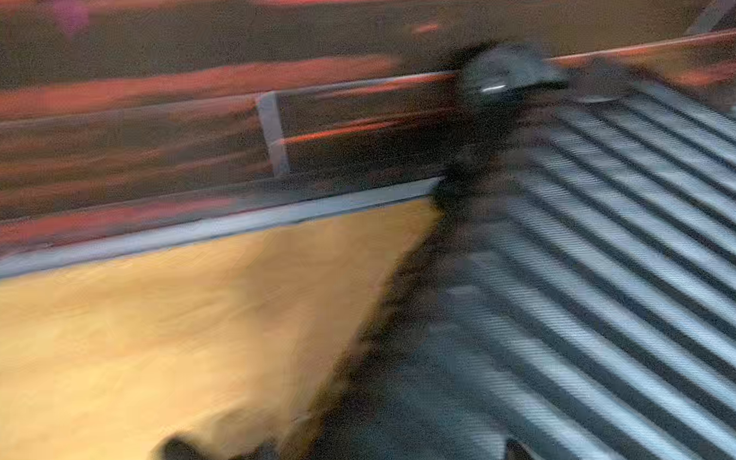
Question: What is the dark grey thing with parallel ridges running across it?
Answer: It is a ridged, corrugated-looking panel, though exactly what it belongs to is unclear.

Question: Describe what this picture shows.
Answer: A motion-blurred, tilted view shows a dark ridged object beside a plain yellowish-tan surface with a pale edge, with dark and reddish streaks behind it.

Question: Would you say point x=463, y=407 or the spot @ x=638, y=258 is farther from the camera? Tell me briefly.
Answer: The spot @ x=638, y=258 sits farther back.

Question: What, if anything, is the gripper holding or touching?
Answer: The picture is too blurred to tell whether the gripper is holding or touching anything.

